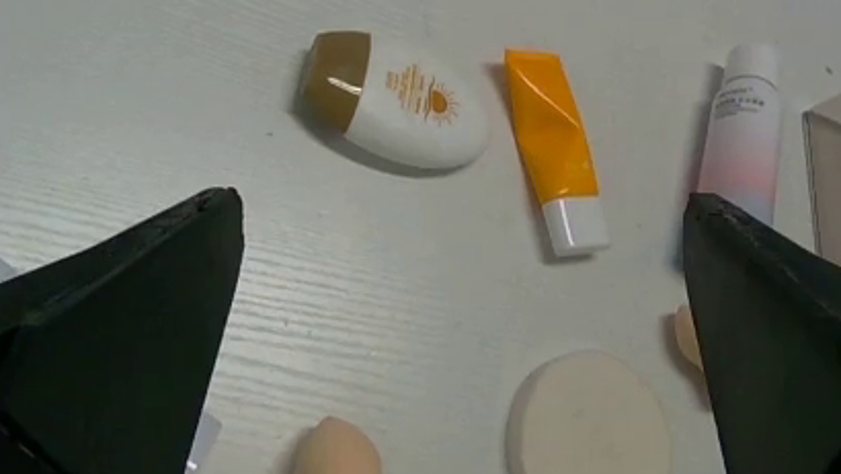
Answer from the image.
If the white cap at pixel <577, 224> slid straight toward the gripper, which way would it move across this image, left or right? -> Left
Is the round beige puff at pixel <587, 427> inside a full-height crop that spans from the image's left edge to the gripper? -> No
